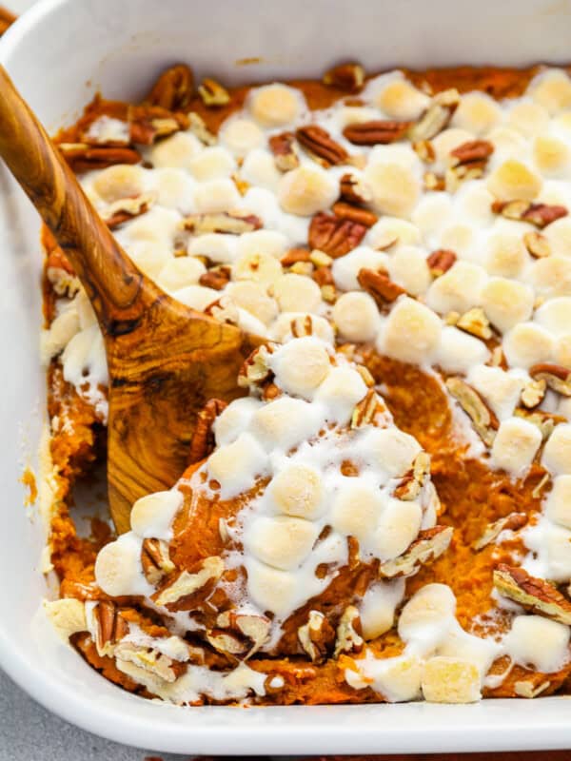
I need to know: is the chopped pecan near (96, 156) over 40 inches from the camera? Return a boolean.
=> false
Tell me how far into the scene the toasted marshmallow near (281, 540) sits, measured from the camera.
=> It's about 42.1 centimetres away.
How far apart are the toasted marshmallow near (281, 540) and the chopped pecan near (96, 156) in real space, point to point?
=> That's roughly 13.1 centimetres.
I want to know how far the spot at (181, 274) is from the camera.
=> Its depth is about 46.3 centimetres.
